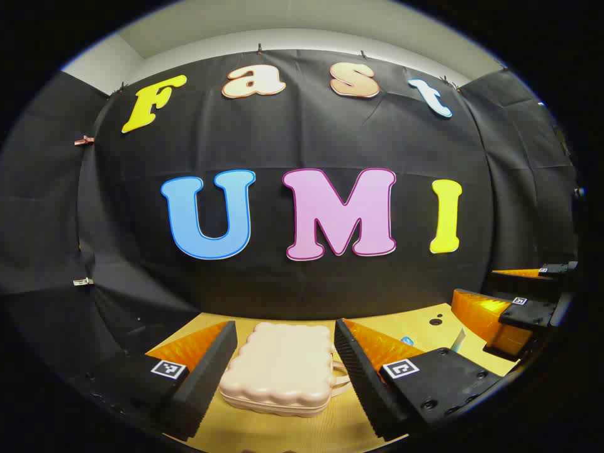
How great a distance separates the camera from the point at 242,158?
1.937 feet

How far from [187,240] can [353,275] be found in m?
0.573

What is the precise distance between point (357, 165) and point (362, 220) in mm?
202

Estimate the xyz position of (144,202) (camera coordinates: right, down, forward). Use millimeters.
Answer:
(-572, -106, 568)

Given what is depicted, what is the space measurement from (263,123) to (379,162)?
1.365ft

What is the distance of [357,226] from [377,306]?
0.367 m

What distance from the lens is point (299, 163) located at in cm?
60.1

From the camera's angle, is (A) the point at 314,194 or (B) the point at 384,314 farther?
(B) the point at 384,314

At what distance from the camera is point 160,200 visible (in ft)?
1.879

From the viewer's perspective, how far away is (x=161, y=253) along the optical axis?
2.050 ft

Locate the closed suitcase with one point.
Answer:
(281, 371)

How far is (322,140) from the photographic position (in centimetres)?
60.3

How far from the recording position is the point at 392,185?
1.976 ft

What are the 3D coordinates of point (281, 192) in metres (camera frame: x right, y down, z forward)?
(-0.061, -0.116, 0.599)

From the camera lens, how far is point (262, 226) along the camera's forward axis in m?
0.603

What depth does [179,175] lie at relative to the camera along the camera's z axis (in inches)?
22.48
